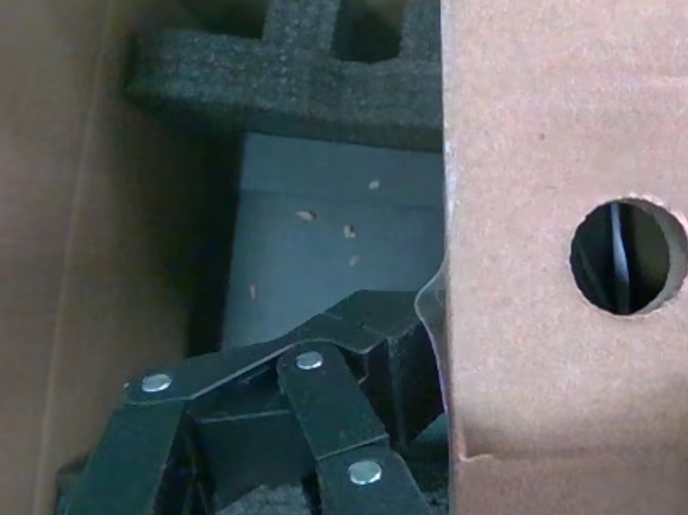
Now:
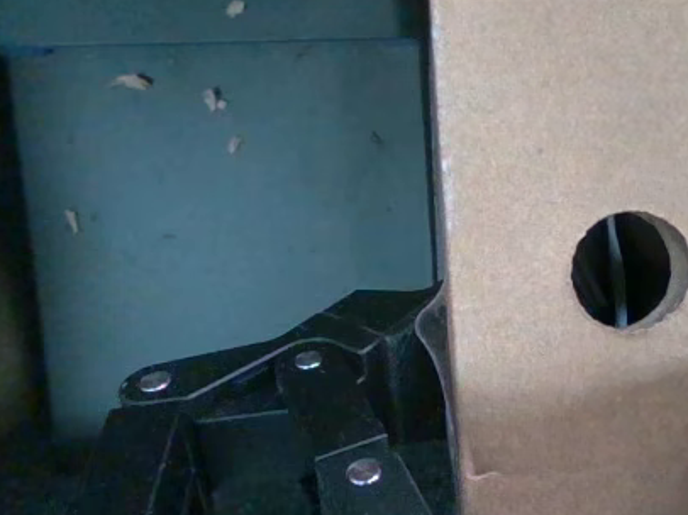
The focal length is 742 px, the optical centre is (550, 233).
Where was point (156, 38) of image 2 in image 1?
[329, 195]
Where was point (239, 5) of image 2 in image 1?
[376, 183]
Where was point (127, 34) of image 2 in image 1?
[313, 191]
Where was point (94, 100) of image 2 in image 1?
[281, 223]
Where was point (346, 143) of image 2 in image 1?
[422, 268]
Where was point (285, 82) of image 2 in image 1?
[392, 227]
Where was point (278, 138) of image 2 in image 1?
[382, 259]
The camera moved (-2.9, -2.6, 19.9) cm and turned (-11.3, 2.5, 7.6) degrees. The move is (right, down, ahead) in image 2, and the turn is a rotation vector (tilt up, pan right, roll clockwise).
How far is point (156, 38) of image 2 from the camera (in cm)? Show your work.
Same point in image 1: (329, 195)
Lens distortion: small
Without the rotation = (329, 195) rotated by (11.3, -2.5, -7.6) degrees = (274, 77)
Shift in x = 274 - 156 = 118 px
Pixels from centre = 274 - 550 = -276 px
Depth = (focal length * move right - pixels from centre * move ahead) / shift = (742 * (-2.9) - (-276) * 19.9) / 118 = (-2151.8 - (-5492.4)) / 118 = 3340.6 / 118 = 28.3 cm
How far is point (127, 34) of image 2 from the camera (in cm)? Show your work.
Same point in image 1: (313, 191)
Lens distortion: small
Without the rotation = (313, 191) rotated by (11.3, -2.5, -7.6) degrees = (256, 75)
Shift in x = 256 - 127 = 129 px
Pixels from centre = 256 - 550 = -294 px
Depth = (focal length * move right - pixels from centre * move ahead) / shift = (742 * (-2.9) - (-294) * 19.9) / 129 = (-2151.8 - (-5850.6)) / 129 = 3698.8 / 129 = 28.7 cm
